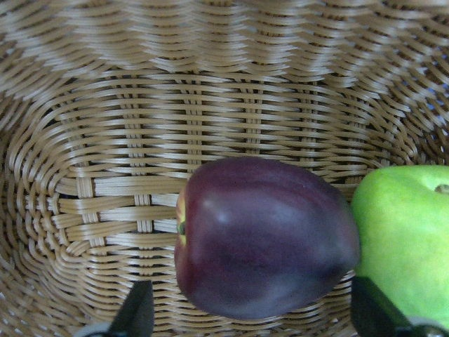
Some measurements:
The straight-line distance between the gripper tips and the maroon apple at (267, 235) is 4.0 cm.
